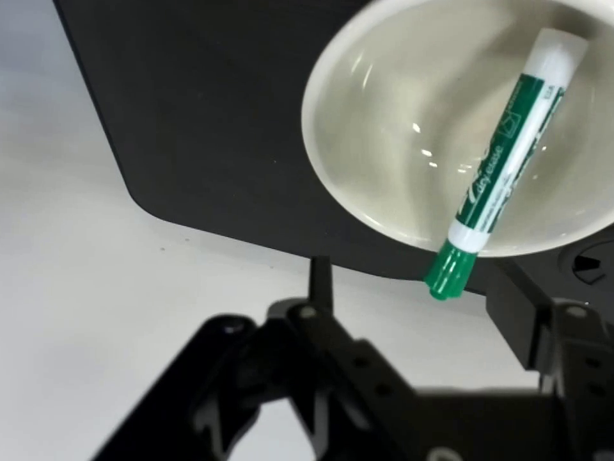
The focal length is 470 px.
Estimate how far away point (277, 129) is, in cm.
27.0
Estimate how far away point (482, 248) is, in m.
0.201
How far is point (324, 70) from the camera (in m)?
0.154
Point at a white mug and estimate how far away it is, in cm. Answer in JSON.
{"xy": [384, 141], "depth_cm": 21.2}
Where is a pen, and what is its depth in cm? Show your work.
Location: (503, 157)
Edges: (485, 157), (520, 174)
Apparent size = √((520 - 485)² + (174 - 157)²) = 39 px
Real size ≈ 1.5 cm
Depth = focal length · real size / apparent size = 470 · 1.5 / 39 = 18.1 cm
